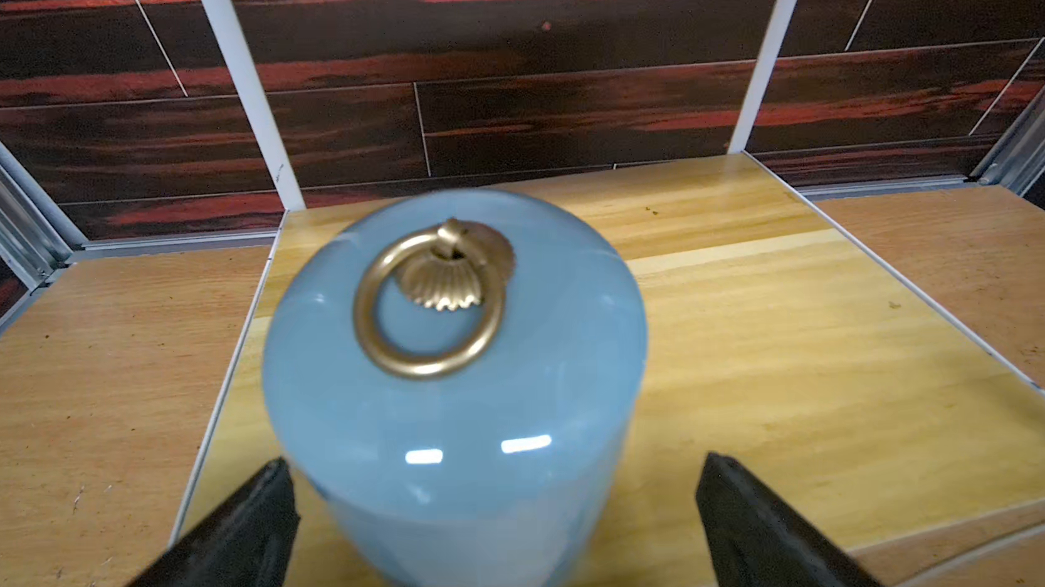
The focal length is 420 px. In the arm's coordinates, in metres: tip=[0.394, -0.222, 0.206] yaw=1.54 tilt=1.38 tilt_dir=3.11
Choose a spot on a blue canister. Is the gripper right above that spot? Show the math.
Blue canister: pixel (458, 334)
Going straight down, the gripper lands at: (492, 477)
Offset right in the image: about -0.004 m
Offset up in the image: about -0.002 m
Image right, in the arm's axes = (cos(yaw), sin(yaw)) = (cos(1.54), sin(1.54)) = (0.031, 1.000)
Image up, in the arm's axes = (-sin(yaw), cos(yaw)) = (-1.000, 0.031)
Move = offset right * image right + offset up * image up = -0.004 * (0.031, 1.000) + (-0.002) * (-1.000, 0.031) = (0.002, -0.004) m
Goal = tip + move = (0.394, -0.222) + (0.002, -0.004) = (0.396, -0.226) m
Length of the move = sqrt(0.002^2 + (-0.004)^2) = 0.004 m
Lined up (within 0.02 m)? 0.004 < 0.02, so yes
